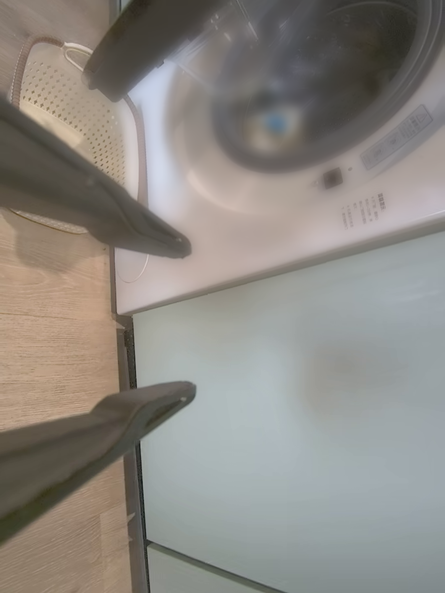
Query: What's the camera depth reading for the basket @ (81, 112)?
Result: Approximately 640 mm.
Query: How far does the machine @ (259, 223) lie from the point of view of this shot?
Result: Approximately 438 mm.
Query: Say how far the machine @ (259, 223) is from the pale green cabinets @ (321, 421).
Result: Approximately 276 mm.
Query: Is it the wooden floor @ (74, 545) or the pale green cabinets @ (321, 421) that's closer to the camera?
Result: The pale green cabinets.
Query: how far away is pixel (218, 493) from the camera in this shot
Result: Approximately 429 mm.
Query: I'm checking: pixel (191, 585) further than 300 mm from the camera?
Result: Yes.
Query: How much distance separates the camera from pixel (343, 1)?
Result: Approximately 488 mm.
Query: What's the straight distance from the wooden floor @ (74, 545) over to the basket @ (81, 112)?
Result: Approximately 829 mm.
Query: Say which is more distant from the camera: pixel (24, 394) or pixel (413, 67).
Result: Pixel (24, 394).
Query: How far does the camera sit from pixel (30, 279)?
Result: Approximately 531 mm.
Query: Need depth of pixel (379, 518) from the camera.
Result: Approximately 303 mm.
